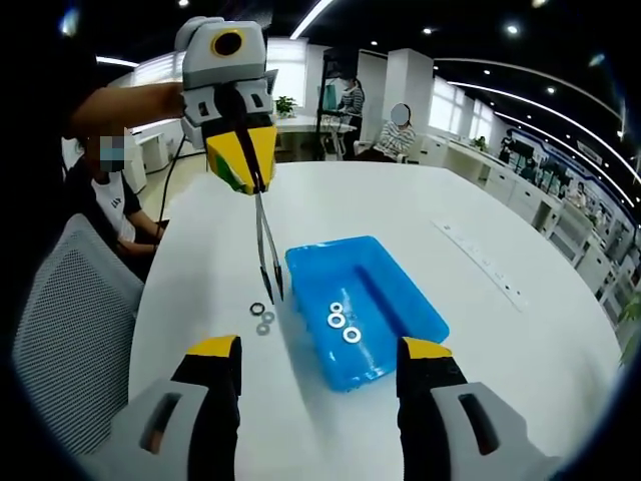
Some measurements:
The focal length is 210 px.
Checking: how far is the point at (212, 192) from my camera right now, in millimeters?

484 millimeters

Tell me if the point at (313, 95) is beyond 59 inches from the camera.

yes

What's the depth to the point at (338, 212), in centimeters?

43.8 centimeters

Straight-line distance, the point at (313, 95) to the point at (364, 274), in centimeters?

434.9 centimeters

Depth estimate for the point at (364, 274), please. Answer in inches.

11.6 inches

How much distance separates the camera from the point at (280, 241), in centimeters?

34.6 centimeters

